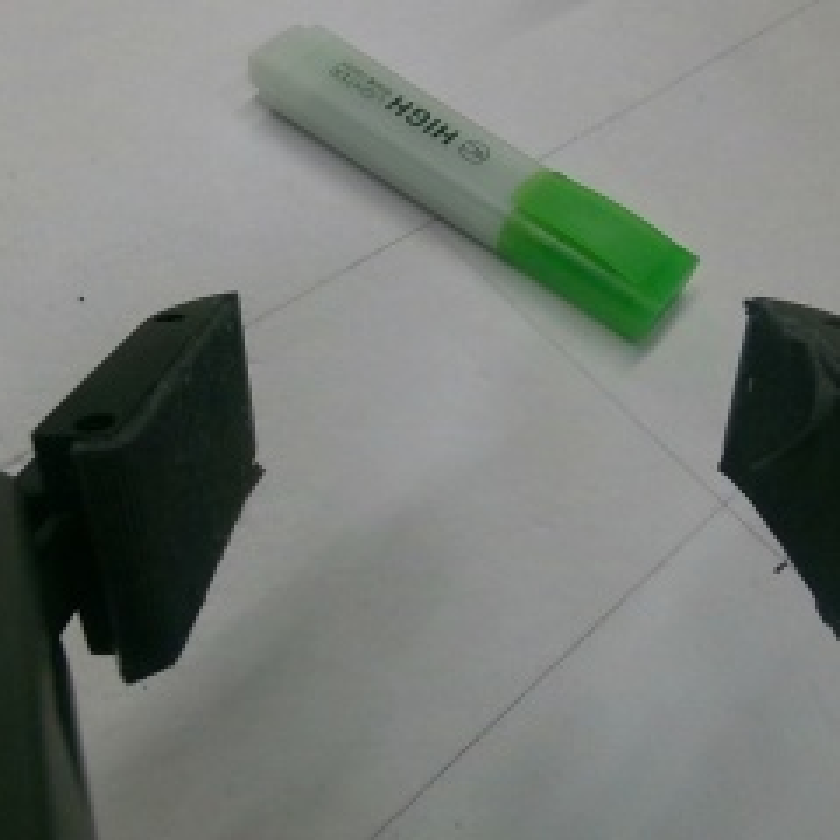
Q1. The highlighter — how wide is it in reality? Answer in inches. Just the number.
A1. 0.9

Q2. Where along the depth axis is the highlighter, counting from the camera? Answer in inches. Just the number.
A2. 6.8

